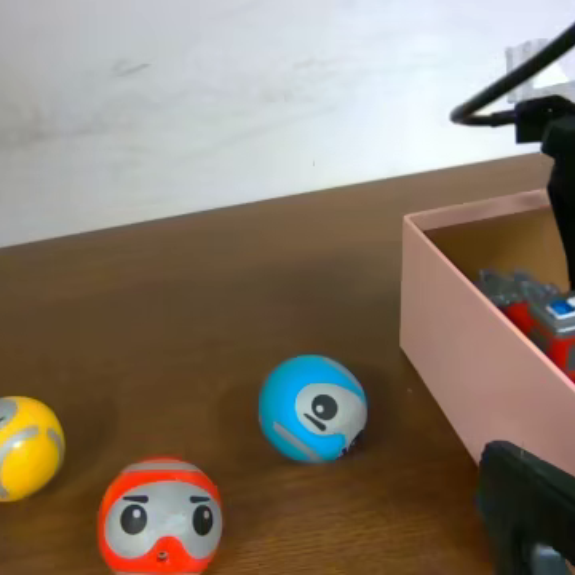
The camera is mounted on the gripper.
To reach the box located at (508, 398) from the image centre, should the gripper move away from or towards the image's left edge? Away from
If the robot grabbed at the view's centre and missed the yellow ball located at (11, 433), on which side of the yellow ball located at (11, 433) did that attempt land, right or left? Right
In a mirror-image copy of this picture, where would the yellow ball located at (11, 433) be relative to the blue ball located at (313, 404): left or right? Right
